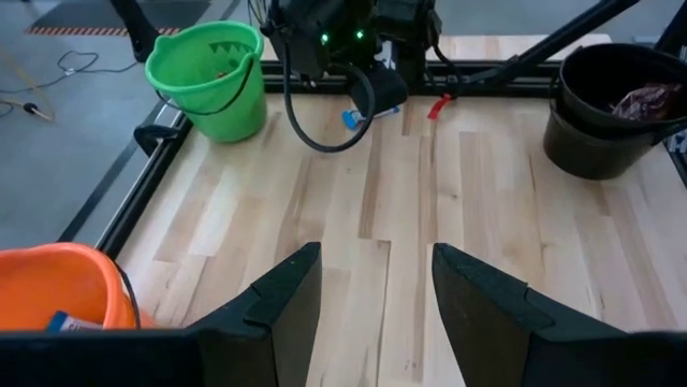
Input: How far away does the green basket at <204, 60> sit from the point where this was shot?
Output: approx. 56 centimeters
Input: Hey, how wide's the green basket at <204, 60>?
Output: approx. 14 centimeters
